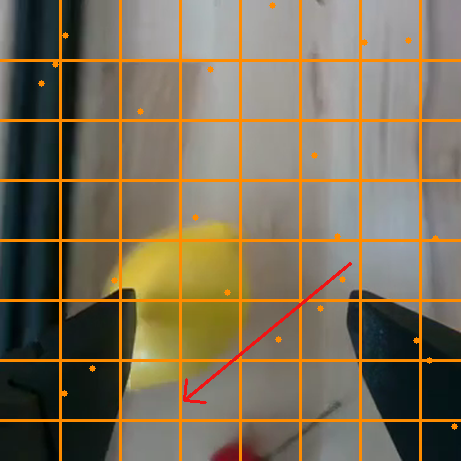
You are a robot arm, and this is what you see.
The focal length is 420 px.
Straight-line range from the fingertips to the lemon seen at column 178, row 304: 2.9 centimetres.
